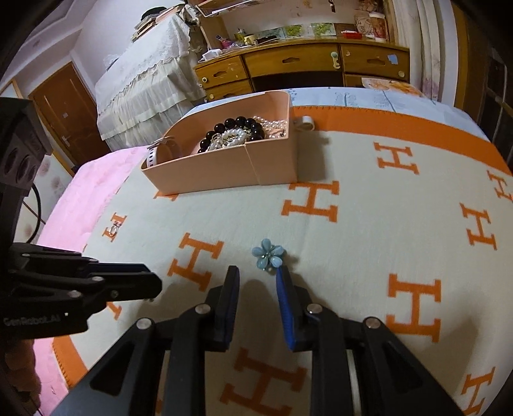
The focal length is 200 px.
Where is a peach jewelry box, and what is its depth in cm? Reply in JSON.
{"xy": [268, 161], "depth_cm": 16.0}
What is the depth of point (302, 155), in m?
0.20
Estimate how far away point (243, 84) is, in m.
0.92
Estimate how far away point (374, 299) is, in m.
0.10
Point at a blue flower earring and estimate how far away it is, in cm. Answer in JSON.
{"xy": [269, 254], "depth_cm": 13.4}
